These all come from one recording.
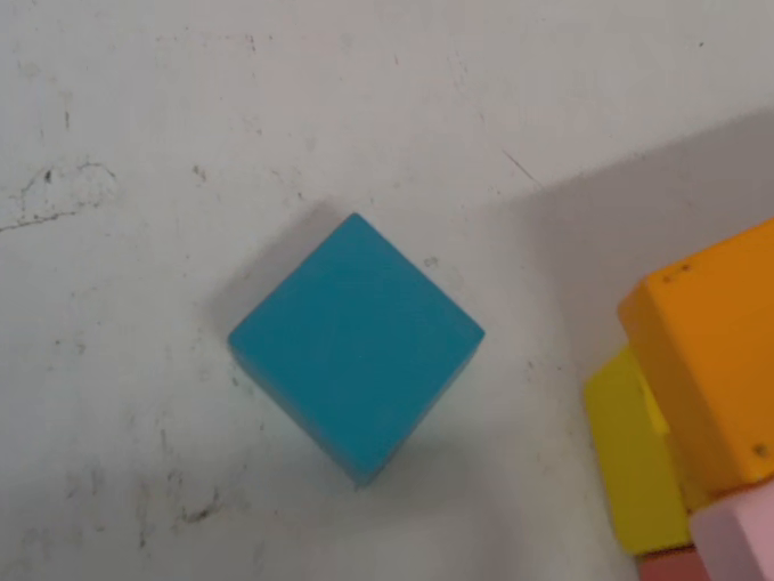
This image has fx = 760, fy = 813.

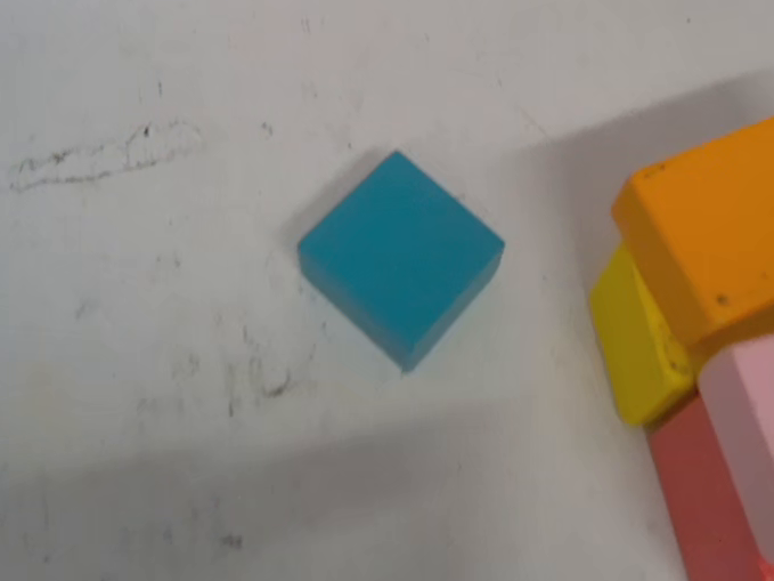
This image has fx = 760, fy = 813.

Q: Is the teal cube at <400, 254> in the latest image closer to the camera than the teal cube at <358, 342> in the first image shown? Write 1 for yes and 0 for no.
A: 0
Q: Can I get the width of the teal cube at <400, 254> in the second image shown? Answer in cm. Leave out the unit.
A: 3
